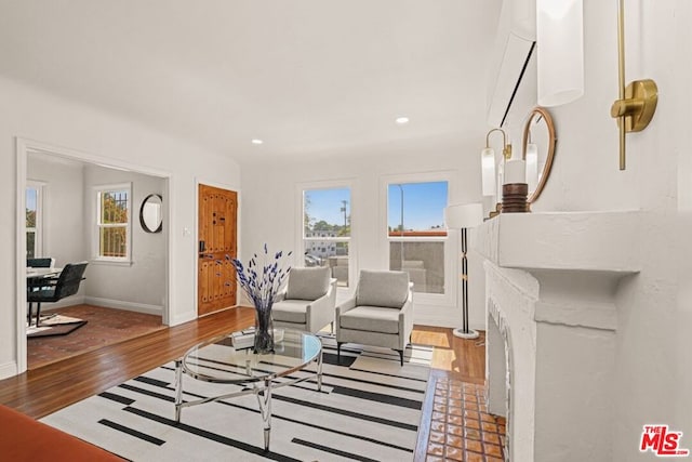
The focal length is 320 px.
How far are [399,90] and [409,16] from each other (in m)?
0.97

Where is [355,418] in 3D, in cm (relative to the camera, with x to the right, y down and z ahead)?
(6, 126, 217)

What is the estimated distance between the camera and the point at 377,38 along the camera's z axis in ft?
7.04

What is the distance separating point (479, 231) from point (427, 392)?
1.73 meters

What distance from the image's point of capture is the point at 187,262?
15.3 feet

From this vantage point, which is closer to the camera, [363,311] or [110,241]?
[363,311]

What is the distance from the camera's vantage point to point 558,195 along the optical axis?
3.76 ft

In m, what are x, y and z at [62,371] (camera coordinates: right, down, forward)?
(-2.53, 1.26, 2.88)

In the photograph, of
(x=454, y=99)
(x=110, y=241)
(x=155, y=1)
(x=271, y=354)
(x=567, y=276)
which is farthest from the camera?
(x=110, y=241)

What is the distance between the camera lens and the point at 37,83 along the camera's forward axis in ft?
9.25

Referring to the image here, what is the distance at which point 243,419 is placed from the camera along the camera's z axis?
216cm

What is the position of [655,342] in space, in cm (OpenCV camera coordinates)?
(63, 23, 65)

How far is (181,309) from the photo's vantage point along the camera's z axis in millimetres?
4516

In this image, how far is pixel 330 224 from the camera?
16.9 feet

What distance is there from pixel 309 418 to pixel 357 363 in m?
1.00

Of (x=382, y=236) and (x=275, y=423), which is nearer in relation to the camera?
(x=275, y=423)

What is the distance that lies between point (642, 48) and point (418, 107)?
275 cm

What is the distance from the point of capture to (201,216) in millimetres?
4906

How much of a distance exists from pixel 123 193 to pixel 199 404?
4.68 meters

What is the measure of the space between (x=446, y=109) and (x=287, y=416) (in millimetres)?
3129

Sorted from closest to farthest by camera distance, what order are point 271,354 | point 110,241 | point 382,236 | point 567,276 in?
point 567,276
point 271,354
point 382,236
point 110,241

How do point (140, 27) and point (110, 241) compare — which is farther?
point (110, 241)

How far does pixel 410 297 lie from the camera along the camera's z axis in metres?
3.53
